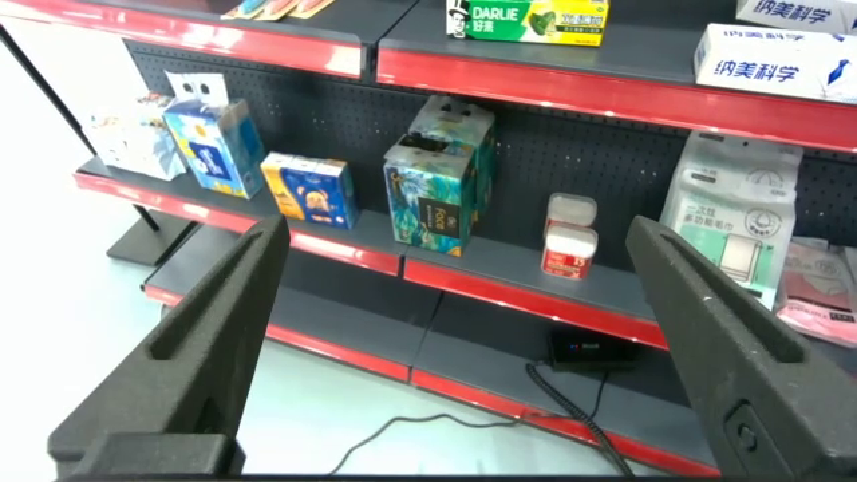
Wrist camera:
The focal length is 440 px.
Planning a pinch grasp on the teal box at (216, 134): how wide is it? Measure in centimetres.
Answer:
15.4
Which is further into the scene, the teal box at (216, 134) or the white toothpaste box at (832, 22)?
Answer:
teal box
